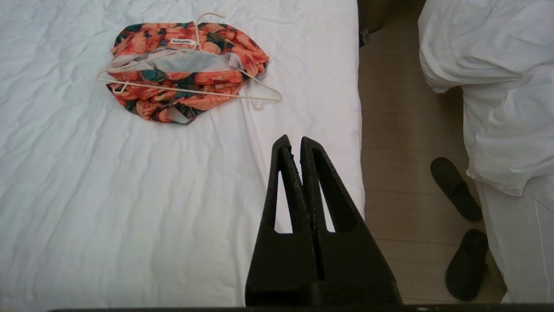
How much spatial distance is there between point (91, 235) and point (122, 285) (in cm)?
11.0

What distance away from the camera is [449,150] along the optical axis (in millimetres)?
1236

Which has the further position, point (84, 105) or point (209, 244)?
point (84, 105)

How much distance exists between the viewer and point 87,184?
1.813 ft

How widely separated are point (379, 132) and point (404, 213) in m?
0.374

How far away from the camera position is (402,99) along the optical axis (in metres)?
1.358

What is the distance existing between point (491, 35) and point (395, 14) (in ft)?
3.123

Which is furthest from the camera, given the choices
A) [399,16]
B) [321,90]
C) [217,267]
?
[399,16]

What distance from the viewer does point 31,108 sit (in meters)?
0.636

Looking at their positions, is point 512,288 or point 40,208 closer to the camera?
point 40,208

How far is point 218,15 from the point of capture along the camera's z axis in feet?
2.609

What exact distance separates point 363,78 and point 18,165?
134.7 centimetres

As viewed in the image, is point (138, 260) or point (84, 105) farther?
point (84, 105)

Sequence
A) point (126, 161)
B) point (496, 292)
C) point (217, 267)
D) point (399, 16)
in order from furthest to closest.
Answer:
point (399, 16)
point (496, 292)
point (126, 161)
point (217, 267)

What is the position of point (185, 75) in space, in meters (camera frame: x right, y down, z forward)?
(-0.197, -0.174, 0.609)

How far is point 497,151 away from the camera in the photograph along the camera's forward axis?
0.708 m

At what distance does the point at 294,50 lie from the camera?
2.371 feet

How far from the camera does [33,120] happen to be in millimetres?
621

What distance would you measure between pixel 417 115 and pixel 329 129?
2.911ft

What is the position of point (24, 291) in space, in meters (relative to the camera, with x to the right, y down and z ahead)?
(-0.426, 0.228, 0.473)

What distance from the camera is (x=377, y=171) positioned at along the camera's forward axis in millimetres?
1197

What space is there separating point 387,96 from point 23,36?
1.360 m

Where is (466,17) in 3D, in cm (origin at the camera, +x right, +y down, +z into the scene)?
(61.5, -45.0, 90.2)
